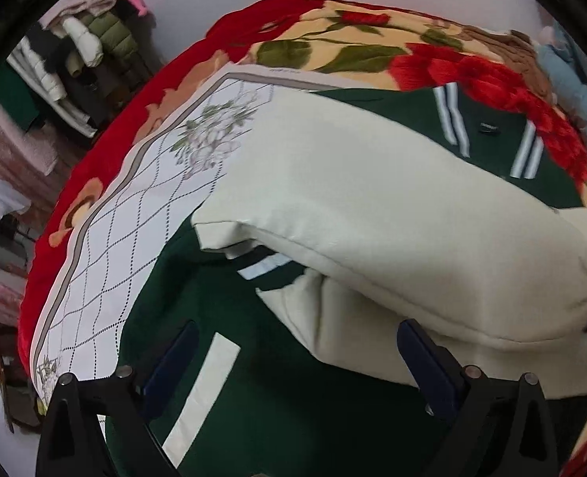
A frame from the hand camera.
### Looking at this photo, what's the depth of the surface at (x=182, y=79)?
The camera is separated from the surface at (x=182, y=79) by 42.6 centimetres.

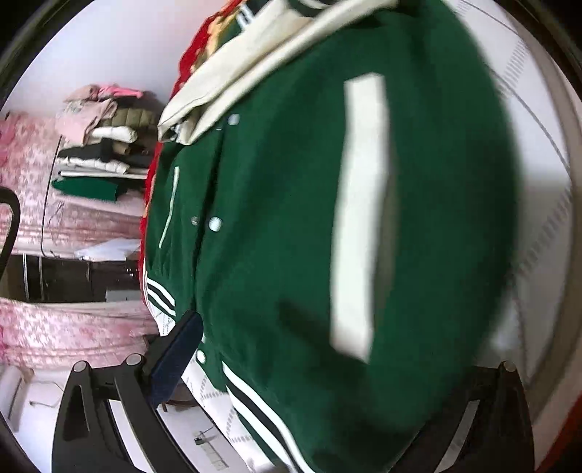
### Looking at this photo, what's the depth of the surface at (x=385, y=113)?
The camera is separated from the surface at (x=385, y=113) by 9.7 centimetres.

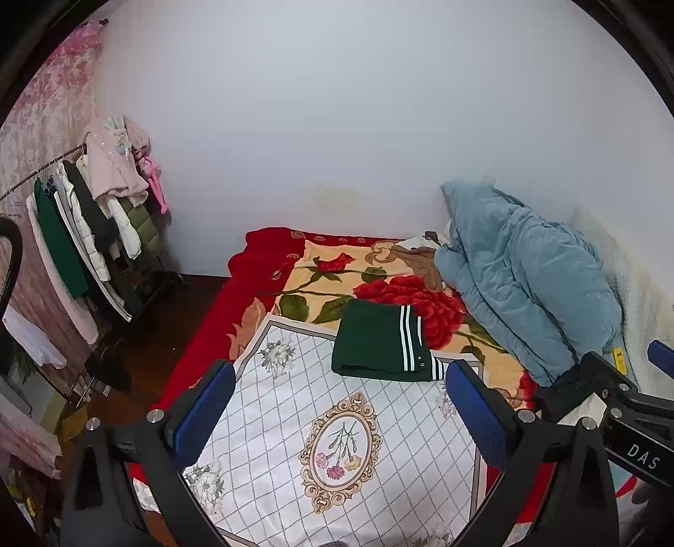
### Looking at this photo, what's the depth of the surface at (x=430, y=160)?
The camera is separated from the surface at (x=430, y=160) by 112.5 centimetres.

